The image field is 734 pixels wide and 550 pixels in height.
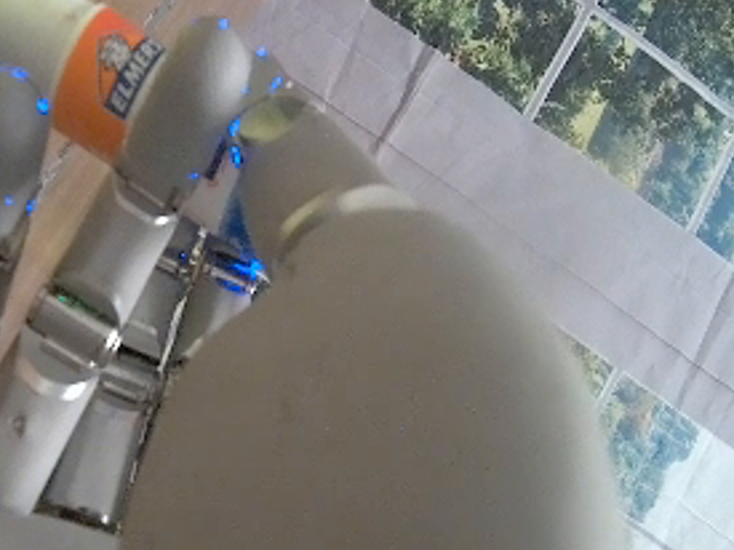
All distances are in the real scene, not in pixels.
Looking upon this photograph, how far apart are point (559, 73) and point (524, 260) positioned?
0.175 meters

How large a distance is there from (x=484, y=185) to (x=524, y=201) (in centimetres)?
4.2

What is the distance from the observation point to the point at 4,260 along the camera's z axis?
105 mm

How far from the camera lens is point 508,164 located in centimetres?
65.7

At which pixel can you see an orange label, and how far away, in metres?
[84,52], 0.113 metres

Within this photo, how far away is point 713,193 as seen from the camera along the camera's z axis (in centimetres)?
73.5

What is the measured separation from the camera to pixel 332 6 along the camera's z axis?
0.617 metres

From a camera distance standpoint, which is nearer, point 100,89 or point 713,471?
point 100,89

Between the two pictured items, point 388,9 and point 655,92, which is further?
point 655,92

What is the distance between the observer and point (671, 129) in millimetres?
728

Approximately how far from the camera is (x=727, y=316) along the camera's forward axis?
72.0 cm

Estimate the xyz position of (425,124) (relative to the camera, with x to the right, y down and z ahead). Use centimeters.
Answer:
(4.5, -12.7, 63.1)

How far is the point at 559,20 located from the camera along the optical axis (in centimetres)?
70.2

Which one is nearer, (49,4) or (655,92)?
(49,4)

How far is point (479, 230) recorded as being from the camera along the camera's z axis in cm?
63.3

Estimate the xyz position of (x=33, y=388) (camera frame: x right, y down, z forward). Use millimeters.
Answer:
(-63, 19, 101)

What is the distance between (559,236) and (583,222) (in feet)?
0.092

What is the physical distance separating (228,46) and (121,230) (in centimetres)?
3.6
